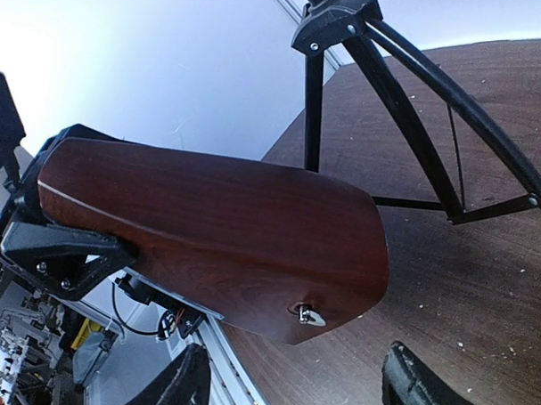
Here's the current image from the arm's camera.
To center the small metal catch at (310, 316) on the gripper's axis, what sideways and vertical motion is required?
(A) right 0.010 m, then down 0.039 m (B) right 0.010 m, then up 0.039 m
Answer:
(A) right 0.010 m, then down 0.039 m
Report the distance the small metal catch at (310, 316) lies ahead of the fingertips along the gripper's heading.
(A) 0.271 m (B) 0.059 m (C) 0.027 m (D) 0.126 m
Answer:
(B) 0.059 m
